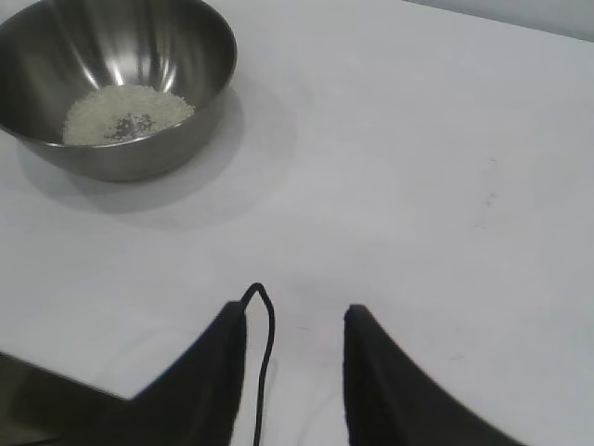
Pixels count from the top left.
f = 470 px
1. How far is the spot at [524, 35] from me, looking through this camera?
(A) 49.1 centimetres
(B) 81.1 centimetres
A
2. Depth estimate for the spot at [516, 293], please.
(A) 32.5 centimetres
(B) 17.5 centimetres
A
3. I wonder if the spot at [445, 238] is further away from the camera than the spot at [299, 72].
(A) No
(B) Yes
A
4. Depth to the spot at [20, 266], please.
(A) 33.0 centimetres
(B) 120.6 centimetres
(C) 50.8 centimetres
(D) 78.3 centimetres
A
5. What distance separates the spot at [262, 122] from the camera?
(A) 40.9 centimetres
(B) 26.9 centimetres
A
6. Under 20 centimetres from the camera, the spot at [389, 94]?
(A) No
(B) Yes
A
